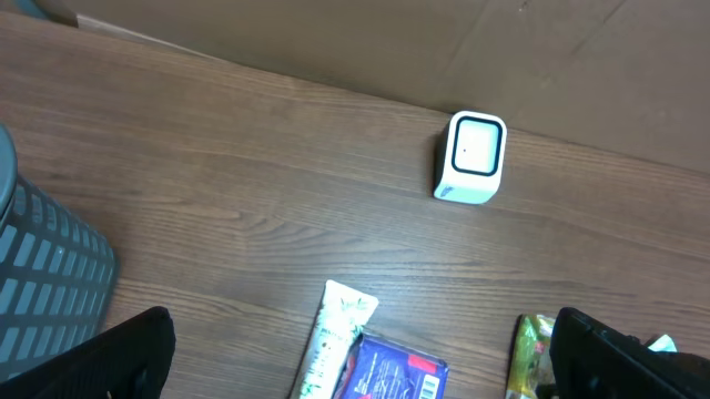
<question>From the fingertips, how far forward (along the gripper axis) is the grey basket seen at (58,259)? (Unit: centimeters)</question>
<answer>20.3 cm</answer>
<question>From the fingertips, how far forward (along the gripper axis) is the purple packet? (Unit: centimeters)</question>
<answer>23.0 cm</answer>
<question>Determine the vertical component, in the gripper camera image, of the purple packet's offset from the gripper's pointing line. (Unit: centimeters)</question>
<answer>30.9 cm down</answer>
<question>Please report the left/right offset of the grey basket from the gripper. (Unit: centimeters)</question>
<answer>27.9 cm left</answer>
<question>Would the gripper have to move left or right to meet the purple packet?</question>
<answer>right</answer>
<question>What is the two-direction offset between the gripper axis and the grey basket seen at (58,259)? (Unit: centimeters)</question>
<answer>27.9 cm left; 12.5 cm down</answer>
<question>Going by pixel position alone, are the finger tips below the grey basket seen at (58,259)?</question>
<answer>yes</answer>
